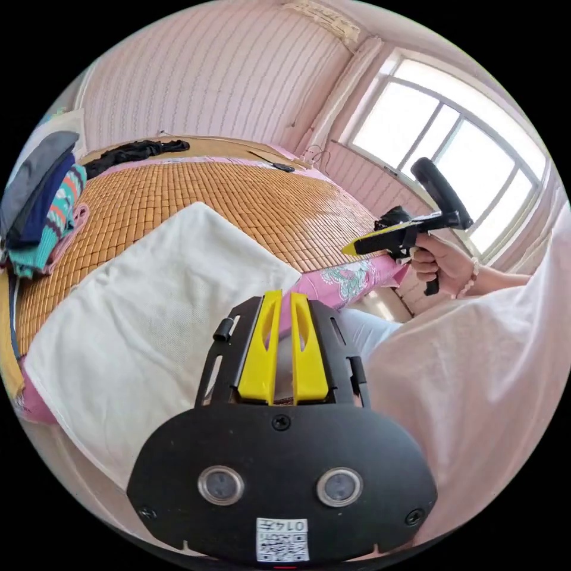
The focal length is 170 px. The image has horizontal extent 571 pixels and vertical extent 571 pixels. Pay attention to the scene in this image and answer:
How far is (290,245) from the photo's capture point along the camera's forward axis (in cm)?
50.3

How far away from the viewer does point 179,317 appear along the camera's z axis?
0.25 metres

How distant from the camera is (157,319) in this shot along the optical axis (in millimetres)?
230

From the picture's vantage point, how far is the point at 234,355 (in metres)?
0.07

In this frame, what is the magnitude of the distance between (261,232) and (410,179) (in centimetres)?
202.9

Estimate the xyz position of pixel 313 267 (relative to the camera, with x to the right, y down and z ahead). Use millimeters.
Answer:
(80, -69, 483)

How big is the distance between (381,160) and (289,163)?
4.039ft

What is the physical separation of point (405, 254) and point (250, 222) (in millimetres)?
782

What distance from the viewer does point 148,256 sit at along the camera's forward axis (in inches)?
10.28

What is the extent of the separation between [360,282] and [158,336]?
61.0 centimetres

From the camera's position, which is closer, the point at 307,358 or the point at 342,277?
the point at 307,358

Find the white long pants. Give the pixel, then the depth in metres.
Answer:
(160, 321), 0.232 metres

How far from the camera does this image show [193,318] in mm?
265

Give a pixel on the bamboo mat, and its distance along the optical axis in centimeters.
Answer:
[267,202], 62.5 centimeters

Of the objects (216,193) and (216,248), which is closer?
(216,248)

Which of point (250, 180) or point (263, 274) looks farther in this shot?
point (250, 180)

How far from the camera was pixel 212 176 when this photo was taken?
622mm

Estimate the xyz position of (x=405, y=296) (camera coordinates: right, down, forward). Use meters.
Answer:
(1.401, 0.058, 1.683)

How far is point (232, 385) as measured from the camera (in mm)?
62
